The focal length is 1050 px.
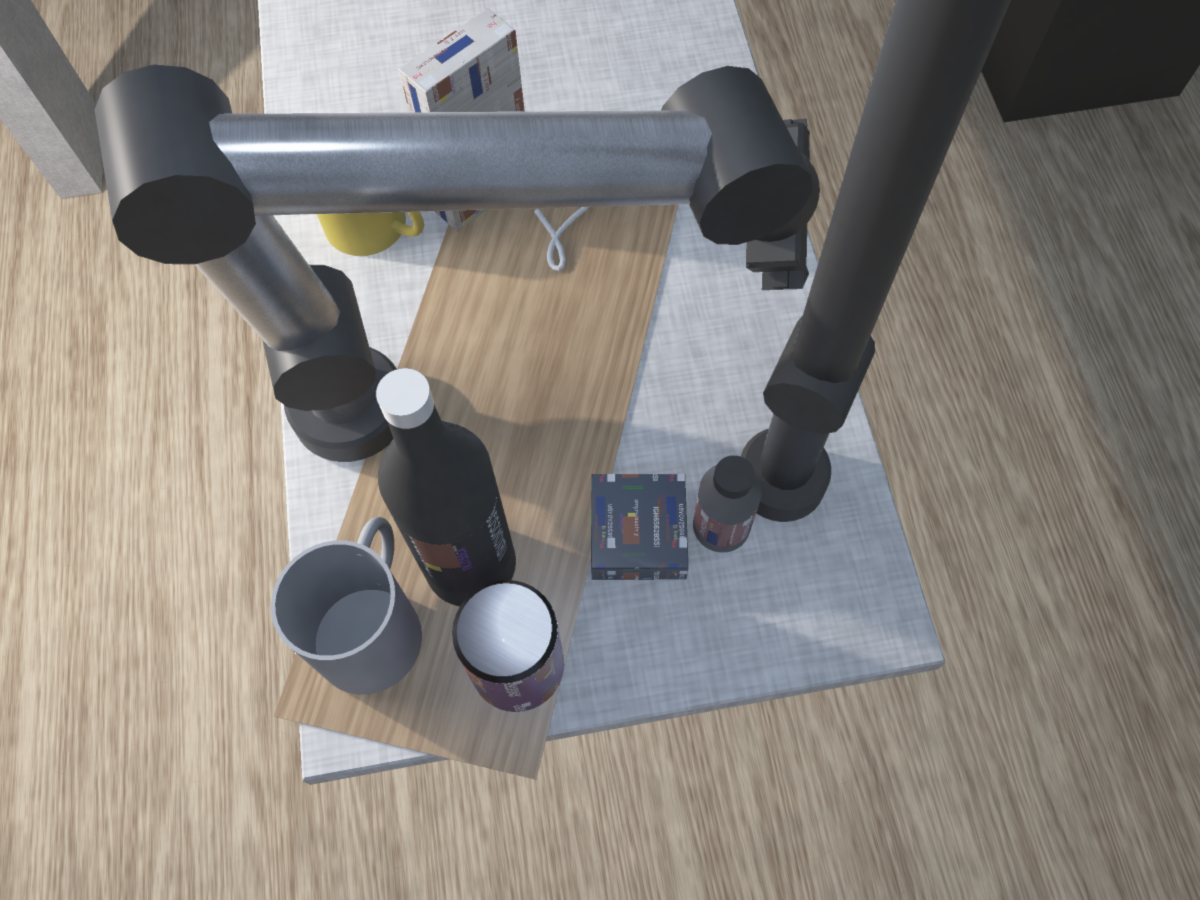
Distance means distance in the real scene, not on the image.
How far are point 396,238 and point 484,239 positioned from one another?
8.4cm

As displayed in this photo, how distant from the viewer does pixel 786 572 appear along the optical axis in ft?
2.842

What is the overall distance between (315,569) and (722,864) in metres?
0.993

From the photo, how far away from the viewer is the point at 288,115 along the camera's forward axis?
622 millimetres

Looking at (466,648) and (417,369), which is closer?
(466,648)

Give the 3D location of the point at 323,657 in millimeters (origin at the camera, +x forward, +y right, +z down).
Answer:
(724, -190, 143)

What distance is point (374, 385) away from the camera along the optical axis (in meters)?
0.894

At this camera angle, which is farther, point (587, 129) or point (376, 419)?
point (376, 419)

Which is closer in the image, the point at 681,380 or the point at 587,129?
the point at 587,129

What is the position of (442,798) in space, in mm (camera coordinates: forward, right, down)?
(1582, -236, 523)

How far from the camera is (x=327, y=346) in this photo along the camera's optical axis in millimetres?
773

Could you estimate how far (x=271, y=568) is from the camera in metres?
1.739

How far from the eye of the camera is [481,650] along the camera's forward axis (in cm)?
72.9

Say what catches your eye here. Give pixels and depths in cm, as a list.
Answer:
- can (509,645): 73.0 cm

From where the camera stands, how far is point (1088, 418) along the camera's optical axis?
1831 mm

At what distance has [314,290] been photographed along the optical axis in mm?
747

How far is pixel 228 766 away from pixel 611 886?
0.607 metres

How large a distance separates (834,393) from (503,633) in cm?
27.9
